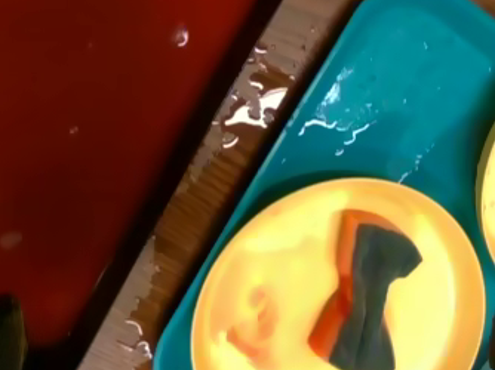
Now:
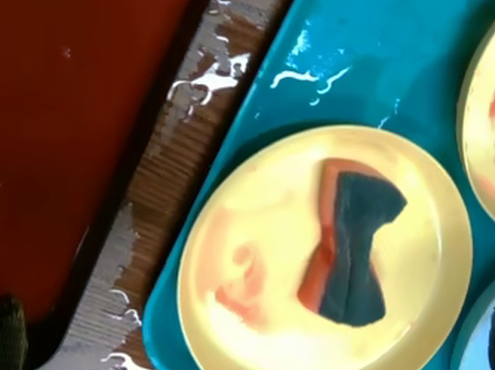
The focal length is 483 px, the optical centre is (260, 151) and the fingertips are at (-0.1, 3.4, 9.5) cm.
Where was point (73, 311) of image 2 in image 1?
[91, 339]
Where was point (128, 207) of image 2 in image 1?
[152, 240]
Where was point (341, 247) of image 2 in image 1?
[357, 298]
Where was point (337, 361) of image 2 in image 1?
out of view
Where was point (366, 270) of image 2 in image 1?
[379, 322]
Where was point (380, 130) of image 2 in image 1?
[400, 185]
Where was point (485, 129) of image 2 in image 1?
out of view
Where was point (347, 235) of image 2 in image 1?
[364, 286]
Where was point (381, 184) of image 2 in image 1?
[398, 238]
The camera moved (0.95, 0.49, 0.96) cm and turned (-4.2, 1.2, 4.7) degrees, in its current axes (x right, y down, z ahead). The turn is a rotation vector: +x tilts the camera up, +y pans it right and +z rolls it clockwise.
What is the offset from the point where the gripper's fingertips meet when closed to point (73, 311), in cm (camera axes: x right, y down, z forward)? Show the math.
Same point in image 1: (91, 339)
Lens distortion: small
Without the rotation = (91, 339) rotated by (4.2, -1.2, -4.7) degrees = (98, 314)
Shift in x = 98 - 73 = 25 px
Pixels from centre = 98 - 260 = -162 px
Depth = (focal length * move right - pixels from centre * move ahead) / shift = (483 * 0.95 - (-162) * 0.96) / 25 = (458.85 - (-155.52)) / 25 = 614.37 / 25 = 24.6 cm
Right of the camera = (x - centre x) * depth / focal length = (73 - 260) * 24.6 / 483 = -9.5 cm
Down from the camera = (y - centre y) * depth / focal length = (311 - 151) * 24.6 / 483 = 8.1 cm
Offset = (right, down, depth) - fingertips = (-9.5, 8.1, 24.6) - (-0.1, 3.4, 9.5) = (-9.4, 4.7, 15.1) cm
Between the fingers? no
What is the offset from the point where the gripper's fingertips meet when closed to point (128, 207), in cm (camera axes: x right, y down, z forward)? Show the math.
Same point in image 1: (152, 240)
Lens distortion: small
Without the rotation = (152, 240) rotated by (4.2, -1.2, -4.7) degrees = (149, 213)
Shift in x = 149 - 128 = 21 px
Pixels from centre = 149 - 260 = -111 px
Depth = (focal length * move right - pixels from centre * move ahead) / shift = (483 * 0.95 - (-111) * 0.96) / 21 = (458.85 - (-106.56)) / 21 = 565.41 / 21 = 26.9 cm
Right of the camera = (x - centre x) * depth / focal length = (128 - 260) * 26.9 / 483 = -7.4 cm
Down from the camera = (y - centre y) * depth / focal length = (207 - 151) * 26.9 / 483 = 3.1 cm
Offset = (right, down, depth) - fingertips = (-7.4, 3.1, 26.9) - (-0.1, 3.4, 9.5) = (-7.3, -0.3, 17.4) cm
Between the fingers? no
